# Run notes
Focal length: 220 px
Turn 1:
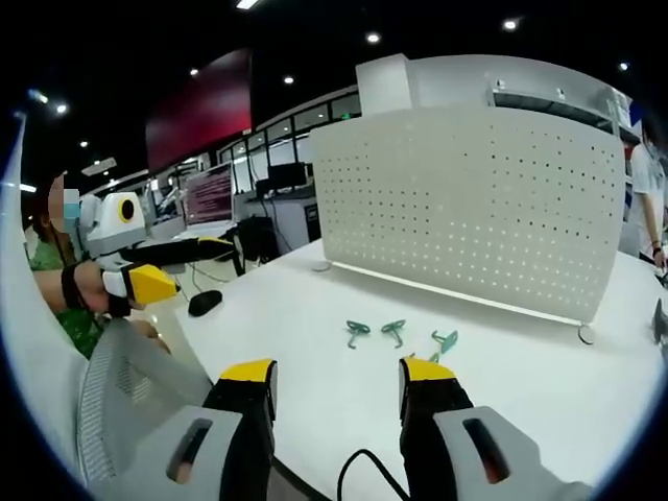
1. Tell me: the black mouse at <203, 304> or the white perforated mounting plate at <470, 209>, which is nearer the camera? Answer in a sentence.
Depth-wise, of the black mouse at <203, 304> and the white perforated mounting plate at <470, 209>, the nearer is the white perforated mounting plate.
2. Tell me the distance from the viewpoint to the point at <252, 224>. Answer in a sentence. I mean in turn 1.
The point at <252, 224> appears at a camera distance of 2.54 m.
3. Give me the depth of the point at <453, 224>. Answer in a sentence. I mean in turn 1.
From where the picture was taken, the point at <453, 224> is about 0.37 m away.
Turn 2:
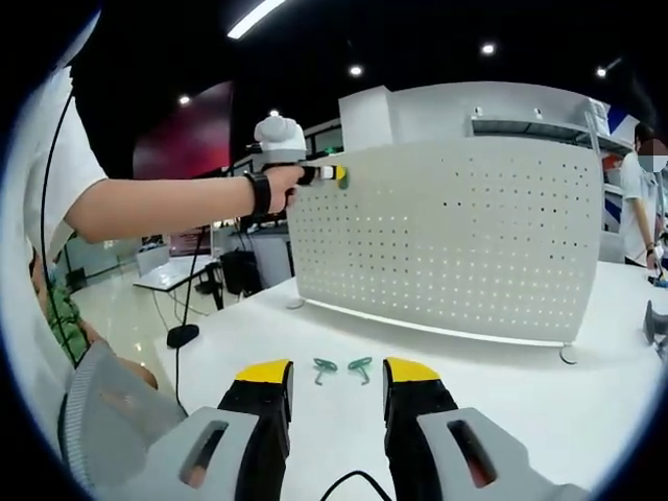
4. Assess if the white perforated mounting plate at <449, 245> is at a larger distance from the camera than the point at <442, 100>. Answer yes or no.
no
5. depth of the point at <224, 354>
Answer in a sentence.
In camera coordinates, the point at <224, 354> has a depth of 0.39 m.
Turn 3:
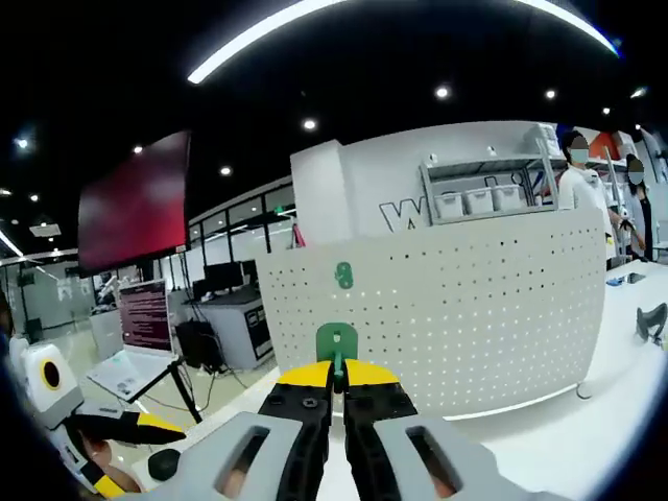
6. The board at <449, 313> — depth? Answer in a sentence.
Relative to the camera, the board at <449, 313> sits at a depth of 0.31 m.
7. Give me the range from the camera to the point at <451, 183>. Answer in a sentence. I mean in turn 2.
From the lens, the point at <451, 183> is about 0.32 m away.
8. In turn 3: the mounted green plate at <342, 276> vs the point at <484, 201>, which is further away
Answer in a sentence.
Of the mounted green plate at <342, 276> and the point at <484, 201>, the more remote from the camera is the point at <484, 201>.
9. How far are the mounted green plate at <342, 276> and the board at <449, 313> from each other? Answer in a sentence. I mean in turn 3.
In the real scene, the mounted green plate at <342, 276> and the board at <449, 313> are separated by 0.18 m, point to point.
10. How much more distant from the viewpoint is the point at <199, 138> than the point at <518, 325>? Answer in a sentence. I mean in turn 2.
The point at <199, 138> is more remote from the camera than the point at <518, 325> by 0.26 m.
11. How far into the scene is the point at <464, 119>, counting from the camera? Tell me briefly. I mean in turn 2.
The point at <464, 119> sits 1.96 m from the camera.
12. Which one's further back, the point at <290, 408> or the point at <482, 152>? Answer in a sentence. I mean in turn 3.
For the point at <290, 408> versus the point at <482, 152>, the deeper object is the point at <482, 152>.
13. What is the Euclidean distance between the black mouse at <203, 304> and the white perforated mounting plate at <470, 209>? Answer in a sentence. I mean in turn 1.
The 3D distance between the black mouse at <203, 304> and the white perforated mounting plate at <470, 209> comes to 0.60 m.
